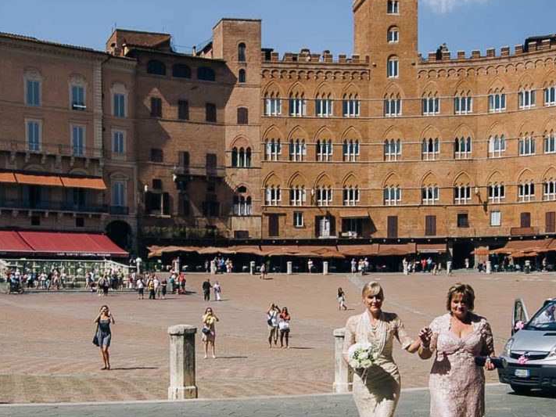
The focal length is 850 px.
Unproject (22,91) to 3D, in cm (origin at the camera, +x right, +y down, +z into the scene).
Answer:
(-1720, -789, 5589)

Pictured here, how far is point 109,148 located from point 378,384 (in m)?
55.4

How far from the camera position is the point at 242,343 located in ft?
82.5

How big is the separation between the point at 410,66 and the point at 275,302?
32921mm

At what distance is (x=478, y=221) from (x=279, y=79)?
17.7 m

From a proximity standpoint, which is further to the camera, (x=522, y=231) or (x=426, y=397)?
(x=522, y=231)

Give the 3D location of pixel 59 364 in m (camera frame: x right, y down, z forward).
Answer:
(-4.74, 3.39, 17.74)

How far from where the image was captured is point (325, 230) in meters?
64.7

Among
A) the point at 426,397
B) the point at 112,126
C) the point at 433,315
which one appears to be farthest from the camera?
the point at 112,126

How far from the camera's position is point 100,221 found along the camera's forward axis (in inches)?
2282

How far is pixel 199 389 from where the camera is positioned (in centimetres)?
1442

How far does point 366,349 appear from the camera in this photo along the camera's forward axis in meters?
6.26

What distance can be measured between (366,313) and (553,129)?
5981 centimetres

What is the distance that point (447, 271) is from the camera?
5940 cm

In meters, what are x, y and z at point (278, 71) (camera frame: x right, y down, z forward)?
(-0.35, -10.01, 65.41)

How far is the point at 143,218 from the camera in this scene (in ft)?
198

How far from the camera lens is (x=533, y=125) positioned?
210 feet

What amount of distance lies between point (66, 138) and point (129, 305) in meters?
24.8

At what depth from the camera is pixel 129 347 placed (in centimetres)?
2258

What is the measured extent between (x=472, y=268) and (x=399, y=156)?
9.89 metres

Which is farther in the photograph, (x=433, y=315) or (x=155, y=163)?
(x=155, y=163)

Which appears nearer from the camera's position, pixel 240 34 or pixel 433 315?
pixel 433 315

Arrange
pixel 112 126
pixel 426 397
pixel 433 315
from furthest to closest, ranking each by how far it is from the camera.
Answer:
pixel 112 126, pixel 433 315, pixel 426 397
